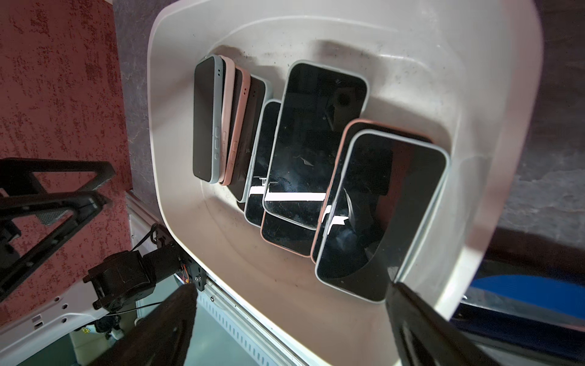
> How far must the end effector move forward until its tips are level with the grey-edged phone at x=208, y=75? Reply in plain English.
In the gripper's forward direction, the gap from the tips to the grey-edged phone at x=208, y=75 measures 9.0 inches.
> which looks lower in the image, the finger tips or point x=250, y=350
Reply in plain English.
Point x=250, y=350 is lower in the image.
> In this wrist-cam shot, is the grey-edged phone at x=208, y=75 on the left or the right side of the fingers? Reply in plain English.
In the photo, the grey-edged phone at x=208, y=75 is found to the left of the gripper.
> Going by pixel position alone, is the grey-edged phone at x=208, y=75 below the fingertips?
No.
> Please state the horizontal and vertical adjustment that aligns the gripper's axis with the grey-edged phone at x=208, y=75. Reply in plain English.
In the end effector's frame, pointing the fingers straight at the grey-edged phone at x=208, y=75 calls for a shift of 4.2 inches to the left and 3.2 inches up.
